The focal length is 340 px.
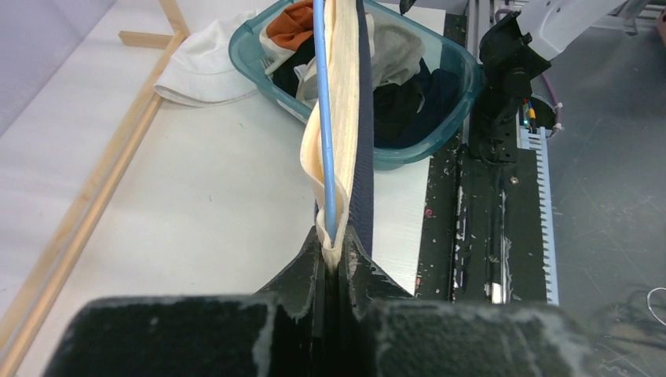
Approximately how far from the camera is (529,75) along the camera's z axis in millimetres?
446

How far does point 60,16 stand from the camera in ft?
2.04

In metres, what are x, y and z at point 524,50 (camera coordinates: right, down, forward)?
(0.230, -0.172, 0.416)

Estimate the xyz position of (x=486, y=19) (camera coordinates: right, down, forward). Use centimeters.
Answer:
(29.6, -34.0, 67.2)

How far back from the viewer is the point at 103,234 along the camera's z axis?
47.5cm

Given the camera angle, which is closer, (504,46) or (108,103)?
(504,46)

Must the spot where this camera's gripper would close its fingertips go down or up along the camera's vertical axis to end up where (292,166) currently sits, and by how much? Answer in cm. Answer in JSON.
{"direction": "up", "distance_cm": 5.4}

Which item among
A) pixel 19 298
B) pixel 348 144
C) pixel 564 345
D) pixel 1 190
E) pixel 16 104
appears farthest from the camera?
pixel 16 104

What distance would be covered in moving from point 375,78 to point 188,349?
1.583ft

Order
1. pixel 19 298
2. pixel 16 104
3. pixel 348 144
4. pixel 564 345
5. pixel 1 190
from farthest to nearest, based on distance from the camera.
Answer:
pixel 16 104, pixel 1 190, pixel 19 298, pixel 348 144, pixel 564 345

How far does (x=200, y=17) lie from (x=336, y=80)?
667 millimetres

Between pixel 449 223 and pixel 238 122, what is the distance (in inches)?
14.54

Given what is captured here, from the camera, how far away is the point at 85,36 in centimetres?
67.4

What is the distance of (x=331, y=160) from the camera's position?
13.9 cm

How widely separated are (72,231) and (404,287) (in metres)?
0.44

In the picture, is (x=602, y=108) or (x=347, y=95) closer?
(x=347, y=95)

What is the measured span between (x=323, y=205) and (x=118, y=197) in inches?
19.15

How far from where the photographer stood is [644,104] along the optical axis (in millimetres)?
557

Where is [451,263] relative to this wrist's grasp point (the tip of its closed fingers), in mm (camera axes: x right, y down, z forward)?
(154, 80, 304)

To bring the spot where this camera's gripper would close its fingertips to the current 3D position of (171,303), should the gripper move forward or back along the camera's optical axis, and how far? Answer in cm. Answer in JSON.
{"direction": "back", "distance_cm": 11.5}

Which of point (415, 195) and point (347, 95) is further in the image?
point (415, 195)

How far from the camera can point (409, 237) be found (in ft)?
1.52

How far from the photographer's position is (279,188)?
50.3 cm

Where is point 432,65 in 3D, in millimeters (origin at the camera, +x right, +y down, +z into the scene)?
(152, -201, 547)

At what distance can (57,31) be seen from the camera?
623 millimetres

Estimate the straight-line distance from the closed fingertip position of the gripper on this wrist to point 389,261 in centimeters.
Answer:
31.5

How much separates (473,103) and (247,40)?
0.36 m
